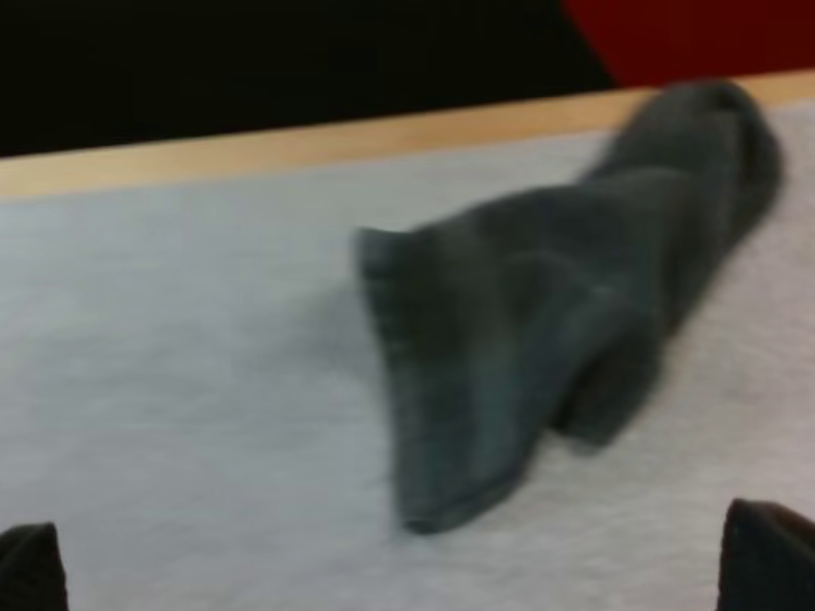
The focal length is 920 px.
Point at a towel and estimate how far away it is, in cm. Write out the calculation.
Pixel: (557, 326)
Edges: (387, 389), (770, 210)
Size in pixels = sqrt((770 - 387)**2 + (389 - 210)**2) = 423 px
Actual size ~ 20.9 cm
Depth = focal length * actual size / size in pixels = 920 * 20.9 / 423 = 45.5 cm
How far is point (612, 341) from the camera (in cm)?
42.2
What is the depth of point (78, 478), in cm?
52.8
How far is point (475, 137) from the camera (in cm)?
56.9
